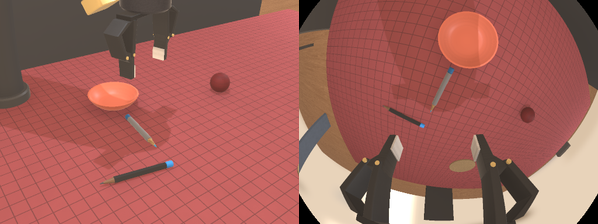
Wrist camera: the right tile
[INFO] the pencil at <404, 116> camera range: 23.5 cm.
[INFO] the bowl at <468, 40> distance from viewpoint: 15.5 cm.
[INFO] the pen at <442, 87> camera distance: 19.8 cm.
